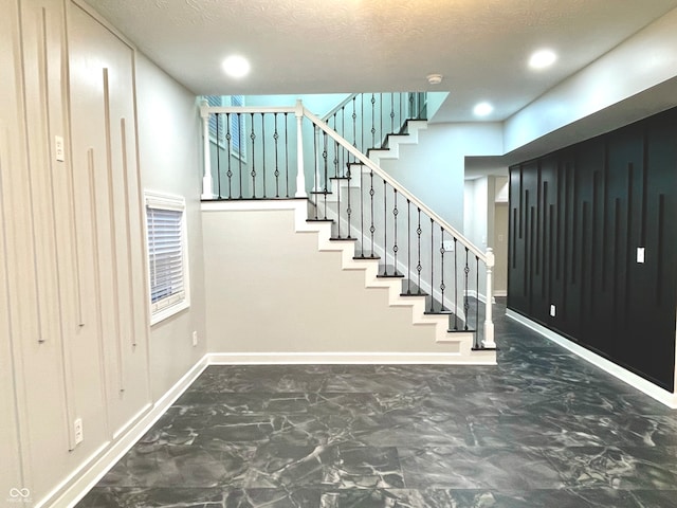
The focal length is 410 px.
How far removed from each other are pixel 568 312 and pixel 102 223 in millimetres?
4776

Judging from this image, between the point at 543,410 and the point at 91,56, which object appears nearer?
the point at 91,56

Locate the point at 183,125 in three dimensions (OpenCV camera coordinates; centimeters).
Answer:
(-142, -118, 373)

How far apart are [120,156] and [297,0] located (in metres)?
1.48

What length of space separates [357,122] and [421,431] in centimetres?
460

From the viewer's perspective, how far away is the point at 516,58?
313cm

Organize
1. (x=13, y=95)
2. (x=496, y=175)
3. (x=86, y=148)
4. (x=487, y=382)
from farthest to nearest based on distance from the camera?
(x=496, y=175) > (x=487, y=382) > (x=86, y=148) > (x=13, y=95)

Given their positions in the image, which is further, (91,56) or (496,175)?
(496,175)

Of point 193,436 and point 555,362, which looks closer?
point 193,436

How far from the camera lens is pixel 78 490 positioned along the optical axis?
7.09 feet

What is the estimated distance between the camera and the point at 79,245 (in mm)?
2225

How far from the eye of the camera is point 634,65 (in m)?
2.81

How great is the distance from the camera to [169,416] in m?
3.11

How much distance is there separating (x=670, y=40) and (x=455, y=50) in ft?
4.24

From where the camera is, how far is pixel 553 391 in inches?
138

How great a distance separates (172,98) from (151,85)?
1.24 feet

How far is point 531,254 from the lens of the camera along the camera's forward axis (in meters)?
5.64

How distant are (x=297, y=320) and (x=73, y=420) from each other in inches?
93.3

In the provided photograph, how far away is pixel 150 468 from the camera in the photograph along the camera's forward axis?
7.98ft

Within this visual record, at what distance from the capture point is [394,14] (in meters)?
2.45

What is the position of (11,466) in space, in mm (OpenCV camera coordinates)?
(-1412, 915, 1752)

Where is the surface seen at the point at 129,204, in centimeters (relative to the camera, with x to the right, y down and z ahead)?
(-142, -33, 275)

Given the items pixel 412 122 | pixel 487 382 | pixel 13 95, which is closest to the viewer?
pixel 13 95
